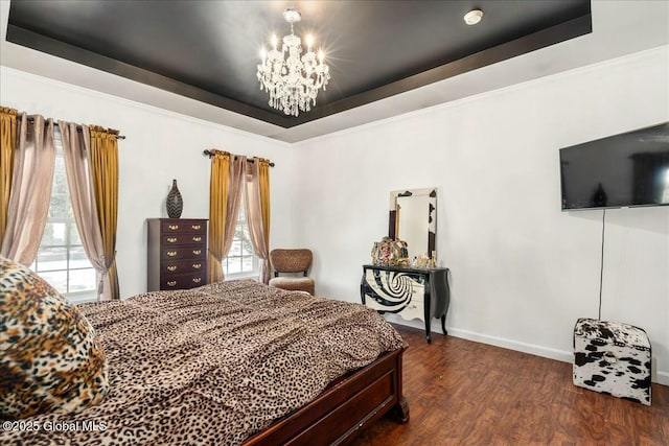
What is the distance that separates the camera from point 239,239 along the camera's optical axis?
4840 millimetres

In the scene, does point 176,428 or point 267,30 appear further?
point 267,30

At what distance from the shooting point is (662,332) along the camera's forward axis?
8.38 feet

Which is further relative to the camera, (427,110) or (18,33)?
(427,110)

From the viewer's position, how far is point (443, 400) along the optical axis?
2328 millimetres

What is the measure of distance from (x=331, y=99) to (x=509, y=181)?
2.31m

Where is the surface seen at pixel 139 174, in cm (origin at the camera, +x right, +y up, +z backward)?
(-229, 56, -376)

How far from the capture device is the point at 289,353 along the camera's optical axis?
150 cm

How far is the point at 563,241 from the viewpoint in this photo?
9.87ft

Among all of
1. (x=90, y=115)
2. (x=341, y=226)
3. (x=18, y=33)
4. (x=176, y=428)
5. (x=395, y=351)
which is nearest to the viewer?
(x=176, y=428)

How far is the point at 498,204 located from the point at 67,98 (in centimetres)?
459

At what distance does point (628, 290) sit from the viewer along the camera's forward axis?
269cm

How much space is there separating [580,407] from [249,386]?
2.33m

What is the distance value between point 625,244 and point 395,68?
263 centimetres

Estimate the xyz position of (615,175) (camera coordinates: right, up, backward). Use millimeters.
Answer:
(2217, 372, -2531)

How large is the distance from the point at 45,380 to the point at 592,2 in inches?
132

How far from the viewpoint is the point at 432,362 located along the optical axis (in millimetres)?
2975

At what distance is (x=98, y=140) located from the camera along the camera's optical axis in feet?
11.1

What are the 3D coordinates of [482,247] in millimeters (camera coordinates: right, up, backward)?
(1615, -263, -3500)

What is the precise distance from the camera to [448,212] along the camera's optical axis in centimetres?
376

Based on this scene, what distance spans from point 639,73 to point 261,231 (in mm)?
4468

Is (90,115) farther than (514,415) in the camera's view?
Yes

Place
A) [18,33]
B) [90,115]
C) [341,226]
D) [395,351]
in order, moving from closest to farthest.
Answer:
[395,351], [18,33], [90,115], [341,226]
